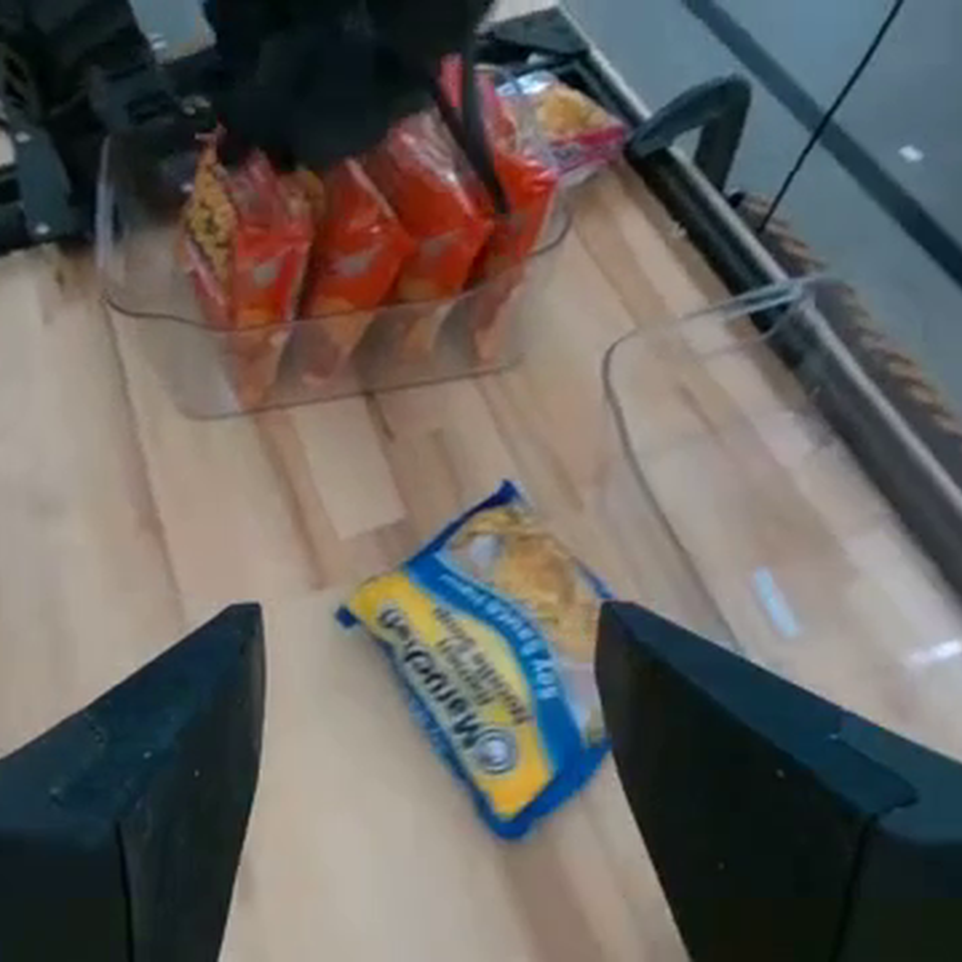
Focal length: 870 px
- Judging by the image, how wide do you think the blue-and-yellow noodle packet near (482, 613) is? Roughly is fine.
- 11 cm
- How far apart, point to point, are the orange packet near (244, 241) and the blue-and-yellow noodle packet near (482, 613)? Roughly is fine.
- 22 cm
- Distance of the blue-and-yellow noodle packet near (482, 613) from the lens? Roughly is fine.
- 42 cm
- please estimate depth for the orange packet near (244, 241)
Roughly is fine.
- 44 cm
